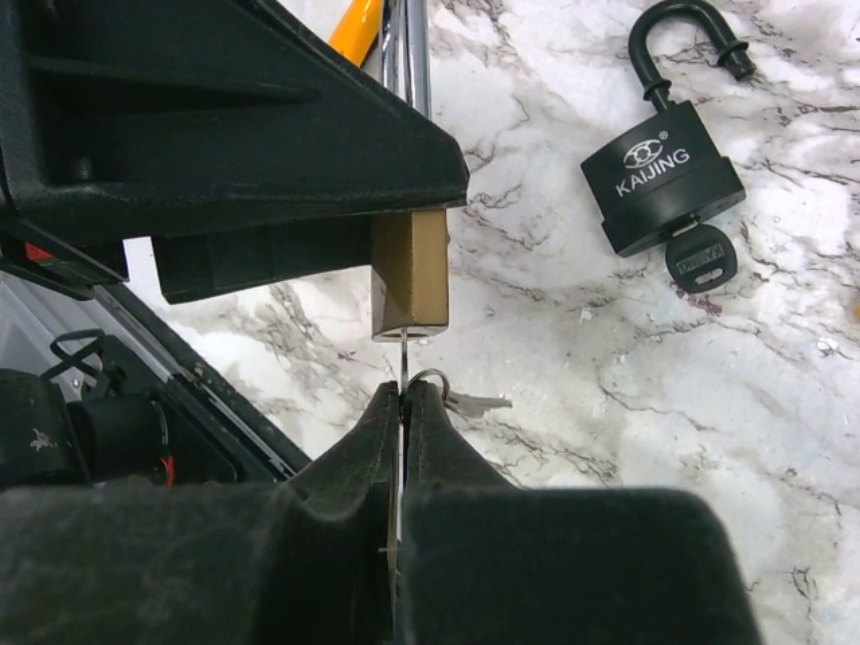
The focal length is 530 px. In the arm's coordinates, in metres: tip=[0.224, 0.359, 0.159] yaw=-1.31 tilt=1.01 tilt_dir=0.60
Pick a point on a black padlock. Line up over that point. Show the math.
Black padlock: at (661, 178)
Going straight down, the gripper lands at: (554, 374)
Error right in the image ~ 0.059 m
Error up in the image ~ 0.085 m
Image right, in the arm's axes = (cos(yaw), sin(yaw)) = (cos(-1.31), sin(-1.31)) = (0.258, -0.966)
Image up, in the arm's axes = (-sin(yaw), cos(yaw)) = (0.966, 0.258)
Move = error right * image right + error up * image up = 0.059 * (0.258, -0.966) + 0.085 * (0.966, 0.258) = (0.097, -0.035) m
New position = tip + move = (0.224, 0.359) + (0.097, -0.035) = (0.321, 0.324) m
Distance to move = sqrt(0.097**2 + (-0.035)**2) = 0.103 m
Lined up to begin with (within 0.02 m)? 0.103 >= 0.02, so no
